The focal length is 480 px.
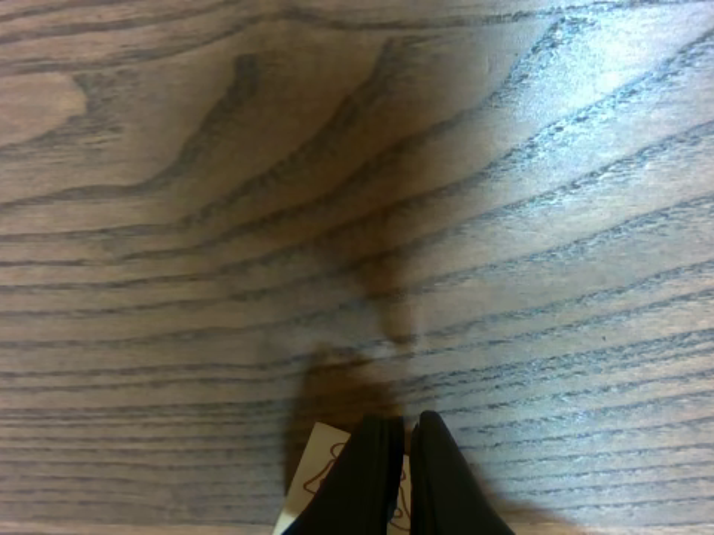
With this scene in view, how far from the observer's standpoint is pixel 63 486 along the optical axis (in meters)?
0.145

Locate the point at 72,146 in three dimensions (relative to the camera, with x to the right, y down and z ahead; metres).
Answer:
(-0.063, -0.027, 0.111)

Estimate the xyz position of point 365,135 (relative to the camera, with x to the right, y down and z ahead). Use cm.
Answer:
(0.2, -2.7, 9.9)

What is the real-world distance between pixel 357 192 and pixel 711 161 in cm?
7.0

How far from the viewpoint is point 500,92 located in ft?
0.301

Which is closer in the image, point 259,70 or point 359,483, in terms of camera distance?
point 359,483

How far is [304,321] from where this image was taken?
0.115 m

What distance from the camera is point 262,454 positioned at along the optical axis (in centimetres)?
12.9

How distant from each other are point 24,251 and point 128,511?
0.262ft

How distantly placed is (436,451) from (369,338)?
0.040 metres

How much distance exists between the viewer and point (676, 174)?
0.091 meters

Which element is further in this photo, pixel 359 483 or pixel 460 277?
pixel 460 277

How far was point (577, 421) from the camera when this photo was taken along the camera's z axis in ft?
0.364

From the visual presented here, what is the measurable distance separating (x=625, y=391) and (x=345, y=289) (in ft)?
0.224

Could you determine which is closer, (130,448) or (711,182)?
(711,182)

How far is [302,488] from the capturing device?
0.421 ft

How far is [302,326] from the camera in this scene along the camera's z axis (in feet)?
0.378

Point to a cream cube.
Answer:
(316, 468)
